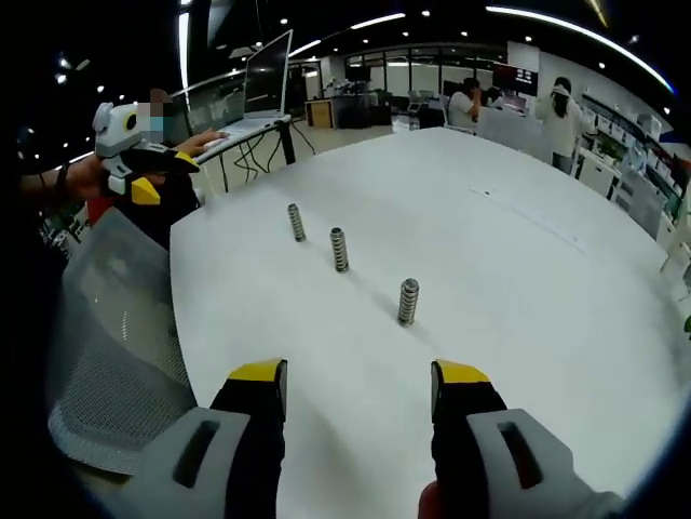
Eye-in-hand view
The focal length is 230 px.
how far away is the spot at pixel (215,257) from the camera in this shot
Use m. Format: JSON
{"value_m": 0.328}
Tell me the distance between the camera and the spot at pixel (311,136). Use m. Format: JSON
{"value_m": 4.104}
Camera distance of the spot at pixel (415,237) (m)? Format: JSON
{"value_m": 0.321}
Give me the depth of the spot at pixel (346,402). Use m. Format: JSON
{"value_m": 0.170}
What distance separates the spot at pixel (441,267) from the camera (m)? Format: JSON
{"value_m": 0.274}
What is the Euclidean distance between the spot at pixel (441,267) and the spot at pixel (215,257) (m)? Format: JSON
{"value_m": 0.342}
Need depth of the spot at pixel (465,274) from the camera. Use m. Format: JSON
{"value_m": 0.262}
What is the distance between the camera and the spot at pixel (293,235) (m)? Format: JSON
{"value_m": 0.348}
